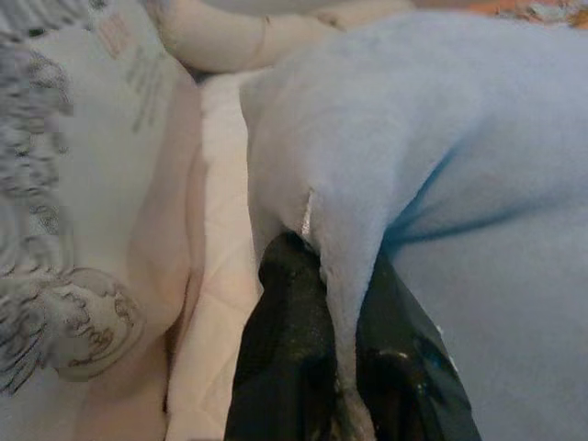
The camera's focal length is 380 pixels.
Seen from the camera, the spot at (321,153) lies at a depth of 3.0in.
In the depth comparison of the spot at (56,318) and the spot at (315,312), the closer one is the spot at (315,312).
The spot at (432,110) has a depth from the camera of 3.6in.
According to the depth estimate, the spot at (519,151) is 3.8in from the camera.
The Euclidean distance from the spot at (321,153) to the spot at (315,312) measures 1.3in.
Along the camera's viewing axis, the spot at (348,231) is 2.6in out.
